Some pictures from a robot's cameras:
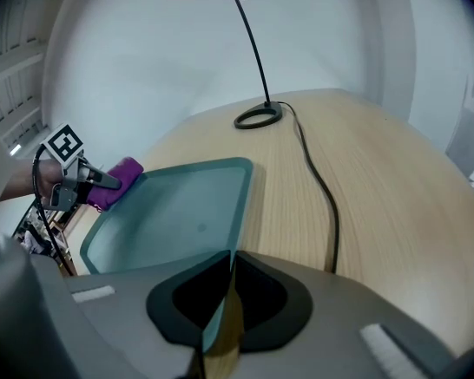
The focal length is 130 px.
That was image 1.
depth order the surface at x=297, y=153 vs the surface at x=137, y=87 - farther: The surface at x=137, y=87.
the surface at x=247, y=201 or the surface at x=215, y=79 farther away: The surface at x=215, y=79.
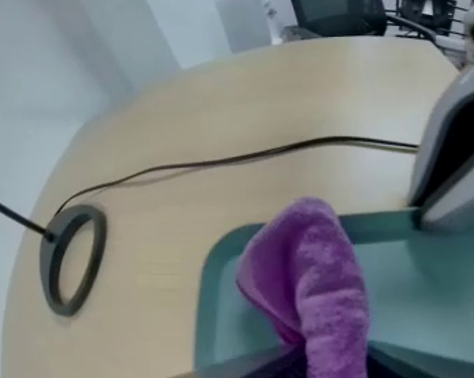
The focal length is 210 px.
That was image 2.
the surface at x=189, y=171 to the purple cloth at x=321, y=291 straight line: 19.6 cm.
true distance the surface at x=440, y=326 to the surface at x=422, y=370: 6.2 cm.
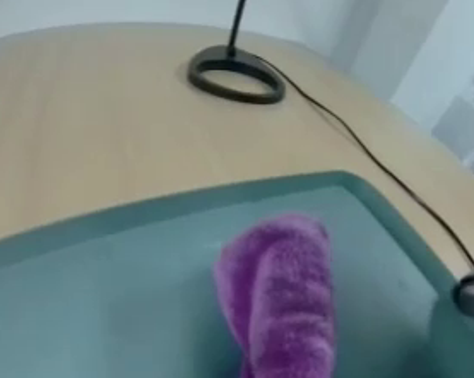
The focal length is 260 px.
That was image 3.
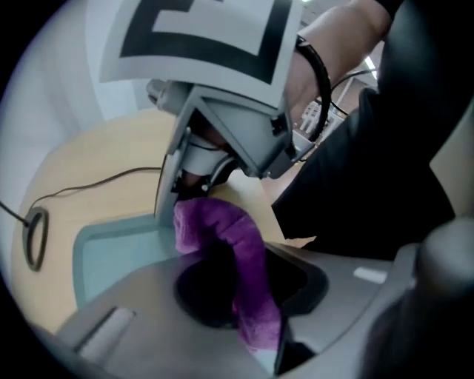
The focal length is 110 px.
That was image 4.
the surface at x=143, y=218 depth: 10.0 cm.
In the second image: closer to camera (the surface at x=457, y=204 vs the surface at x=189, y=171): The surface at x=457, y=204.
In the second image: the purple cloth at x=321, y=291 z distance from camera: 8.1 cm.
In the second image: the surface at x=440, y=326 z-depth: 6.0 cm.
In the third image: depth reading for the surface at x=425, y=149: 41.1 cm.
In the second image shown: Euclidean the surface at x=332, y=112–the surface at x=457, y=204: 16.8 cm.
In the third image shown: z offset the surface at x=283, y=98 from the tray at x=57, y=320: 27.5 cm.
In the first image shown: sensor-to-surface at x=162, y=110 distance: 79.9 cm.
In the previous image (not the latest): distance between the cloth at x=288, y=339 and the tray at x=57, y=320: 11.3 cm.
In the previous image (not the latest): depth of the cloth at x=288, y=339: 8.1 cm.
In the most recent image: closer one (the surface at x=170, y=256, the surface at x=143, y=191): The surface at x=170, y=256.
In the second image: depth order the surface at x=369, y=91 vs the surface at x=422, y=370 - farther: The surface at x=369, y=91.
